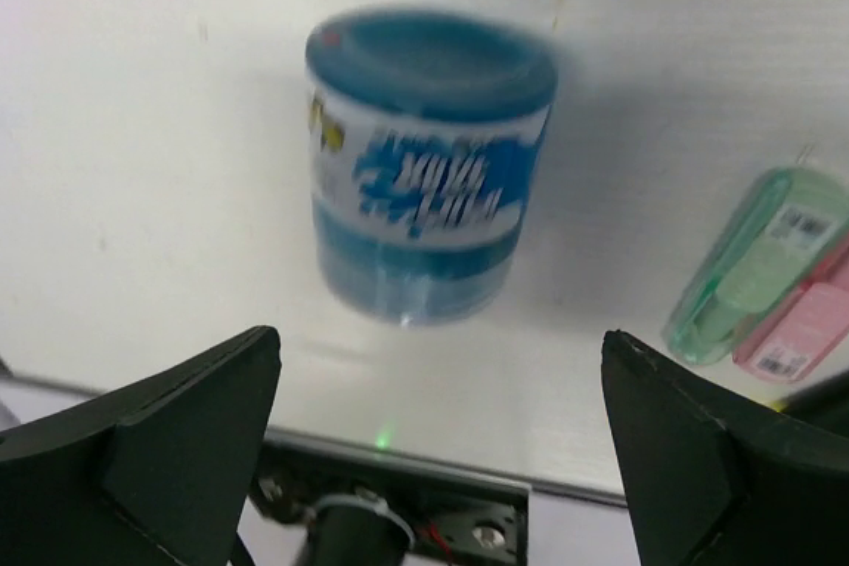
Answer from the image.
(1) left/right distance from the fingertips to the green highlighter at (796,212)
Solution: Right 10.5 centimetres.
(2) If the hand keeps moving straight where it points, how far until the fingertips are level with the green highlighter at (796,212)?
Solution: 4.1 centimetres.
